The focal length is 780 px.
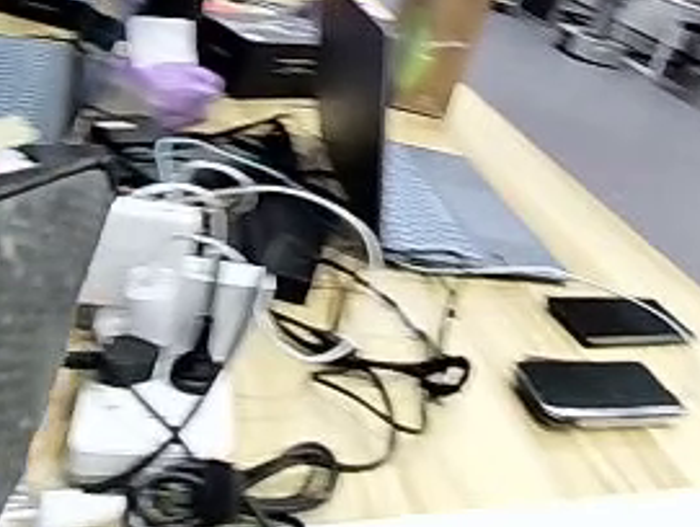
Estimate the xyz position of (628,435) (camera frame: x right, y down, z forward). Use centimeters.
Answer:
(23.6, 14.4, 66.2)

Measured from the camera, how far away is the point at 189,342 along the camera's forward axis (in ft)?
1.78

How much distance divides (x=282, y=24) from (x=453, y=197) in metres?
0.45

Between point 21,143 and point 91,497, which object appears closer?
point 91,497

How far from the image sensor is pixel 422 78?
1306 mm

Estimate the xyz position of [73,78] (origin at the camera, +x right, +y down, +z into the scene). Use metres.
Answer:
(-0.346, -0.236, 1.013)

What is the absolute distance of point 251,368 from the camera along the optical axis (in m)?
0.62

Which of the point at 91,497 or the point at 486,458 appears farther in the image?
the point at 486,458

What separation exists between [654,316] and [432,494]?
0.42m

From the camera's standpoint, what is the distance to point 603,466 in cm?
61.9

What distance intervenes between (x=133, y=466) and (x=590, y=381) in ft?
1.30

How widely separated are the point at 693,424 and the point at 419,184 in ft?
1.49

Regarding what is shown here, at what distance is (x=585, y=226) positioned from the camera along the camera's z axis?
106.5cm

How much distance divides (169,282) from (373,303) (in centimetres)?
24.4

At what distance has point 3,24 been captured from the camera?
113.7cm

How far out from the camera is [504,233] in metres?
0.95

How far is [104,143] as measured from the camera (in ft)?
2.79

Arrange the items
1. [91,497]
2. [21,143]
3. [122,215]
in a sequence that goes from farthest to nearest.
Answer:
[21,143], [122,215], [91,497]

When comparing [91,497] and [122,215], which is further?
[122,215]

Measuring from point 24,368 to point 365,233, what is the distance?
2.314ft

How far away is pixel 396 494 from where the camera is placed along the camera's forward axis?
1.782 ft

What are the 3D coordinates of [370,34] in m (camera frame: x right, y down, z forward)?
(0.019, -0.222, 0.740)

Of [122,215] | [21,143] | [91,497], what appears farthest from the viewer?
[21,143]
